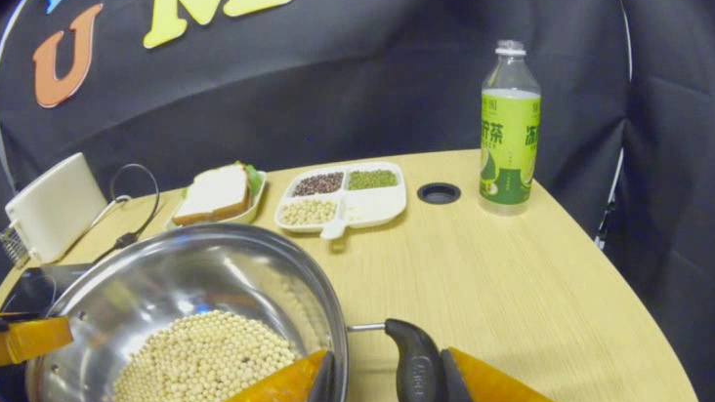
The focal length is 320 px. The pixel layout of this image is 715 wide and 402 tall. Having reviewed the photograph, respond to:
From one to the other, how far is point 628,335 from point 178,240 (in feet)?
1.233

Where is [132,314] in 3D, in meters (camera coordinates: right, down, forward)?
(-0.209, 0.107, 0.212)

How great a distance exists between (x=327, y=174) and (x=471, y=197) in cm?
20.6

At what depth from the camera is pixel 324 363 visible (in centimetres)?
12.0

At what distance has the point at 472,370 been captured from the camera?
0.105 m

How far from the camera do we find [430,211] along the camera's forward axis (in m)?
0.350

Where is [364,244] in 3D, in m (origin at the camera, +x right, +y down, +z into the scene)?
(0.007, 0.050, 0.313)

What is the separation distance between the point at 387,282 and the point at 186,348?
0.182 m

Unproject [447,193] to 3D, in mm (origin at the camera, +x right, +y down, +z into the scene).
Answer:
(112, -12, 379)

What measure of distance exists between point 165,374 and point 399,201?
30.7cm

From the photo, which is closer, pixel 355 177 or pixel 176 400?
pixel 176 400

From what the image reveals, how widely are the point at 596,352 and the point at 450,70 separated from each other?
577 mm

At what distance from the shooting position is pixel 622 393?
107 millimetres

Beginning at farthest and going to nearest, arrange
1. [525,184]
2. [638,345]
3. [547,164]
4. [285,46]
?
1. [547,164]
2. [285,46]
3. [525,184]
4. [638,345]

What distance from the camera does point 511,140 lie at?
26.9cm

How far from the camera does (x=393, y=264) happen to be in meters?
0.279

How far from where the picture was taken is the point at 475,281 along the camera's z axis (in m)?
0.240

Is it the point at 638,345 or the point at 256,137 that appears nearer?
the point at 638,345

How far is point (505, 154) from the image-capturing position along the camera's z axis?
0.916 feet

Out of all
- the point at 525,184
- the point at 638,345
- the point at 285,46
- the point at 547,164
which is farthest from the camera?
the point at 547,164

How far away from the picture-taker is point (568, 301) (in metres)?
0.193

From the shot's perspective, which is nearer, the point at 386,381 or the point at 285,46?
the point at 386,381

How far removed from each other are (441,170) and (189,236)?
0.344 metres
